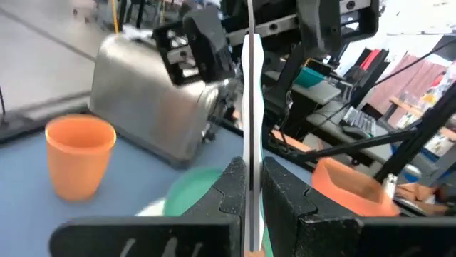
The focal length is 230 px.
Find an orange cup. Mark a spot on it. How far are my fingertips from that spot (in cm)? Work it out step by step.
Where the fingertips would meet: at (251, 171), depth ≈ 11.0 cm
Orange cup: at (80, 155), depth ≈ 27.5 cm
Forward = object depth − fingertip depth = 27.5 − 11.0 = 16.5 cm
Right of the fingertips ≈ -18.9 cm
Down from the fingertips ≈ 1.0 cm
Straight-line distance = √(forward² + right² + down²) = √(16.5² + (-18.9)² + 1.0²) = 25.1 cm
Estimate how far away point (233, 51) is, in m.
0.204
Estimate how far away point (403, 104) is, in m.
2.762
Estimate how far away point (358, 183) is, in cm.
65.2
